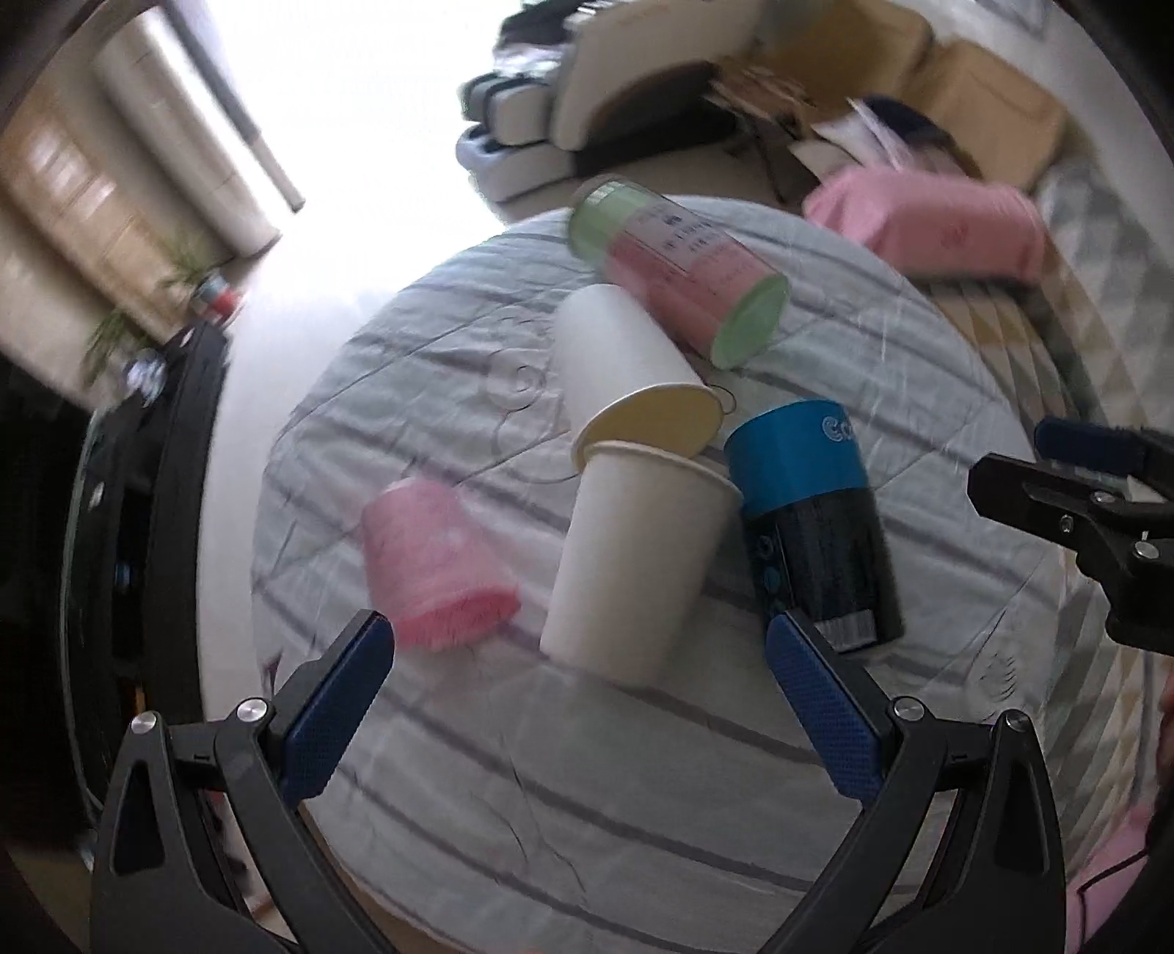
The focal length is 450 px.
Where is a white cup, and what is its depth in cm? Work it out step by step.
Pixel: (650, 518)
Endpoints: (589, 671), (671, 454)
Size in the image = √((671 − 589)² + (671 − 454)²) = 232 px
Actual size ≈ 9.0 cm
Depth = focal length × actual size ÷ size in the image = 450 × 9.0 ÷ 232 = 17.5 cm
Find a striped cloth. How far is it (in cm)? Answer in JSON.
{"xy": [515, 803], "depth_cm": 18.3}
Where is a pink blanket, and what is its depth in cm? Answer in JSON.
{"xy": [862, 207], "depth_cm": 54.6}
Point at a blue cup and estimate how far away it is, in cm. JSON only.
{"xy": [817, 551], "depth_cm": 15.7}
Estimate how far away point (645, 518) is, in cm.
16.7
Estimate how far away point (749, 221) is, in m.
0.294
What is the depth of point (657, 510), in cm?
16.6
